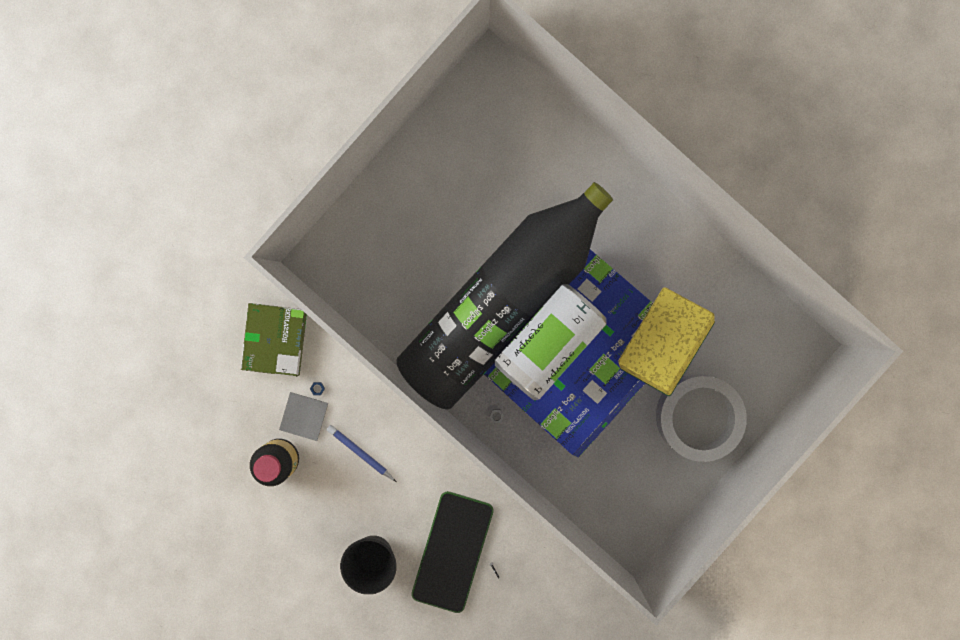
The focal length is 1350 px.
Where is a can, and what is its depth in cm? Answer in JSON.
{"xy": [550, 342], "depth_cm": 147.4}
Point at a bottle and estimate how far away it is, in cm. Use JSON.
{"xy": [501, 299], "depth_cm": 150.9}
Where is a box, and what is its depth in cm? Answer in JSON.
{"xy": [273, 339], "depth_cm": 164.7}
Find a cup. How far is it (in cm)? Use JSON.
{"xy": [368, 565], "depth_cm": 167.6}
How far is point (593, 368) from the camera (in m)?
1.58
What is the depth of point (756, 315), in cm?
167.2
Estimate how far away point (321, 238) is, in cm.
167.0
